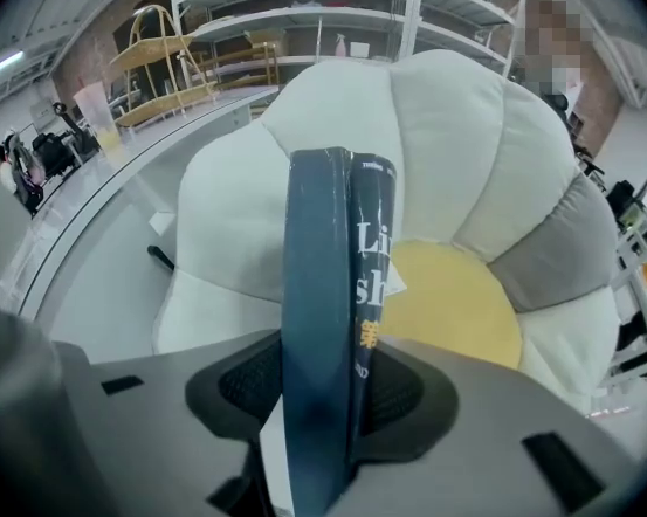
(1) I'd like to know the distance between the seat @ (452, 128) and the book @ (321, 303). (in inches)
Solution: 13.2 inches
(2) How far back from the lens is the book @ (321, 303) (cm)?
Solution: 8.2 centimeters
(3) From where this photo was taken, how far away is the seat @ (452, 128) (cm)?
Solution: 20.3 centimeters
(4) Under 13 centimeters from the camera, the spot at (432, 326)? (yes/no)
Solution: no
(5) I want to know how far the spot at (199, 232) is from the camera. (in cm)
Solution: 17.7 centimeters
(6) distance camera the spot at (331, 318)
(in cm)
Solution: 8.1 centimeters
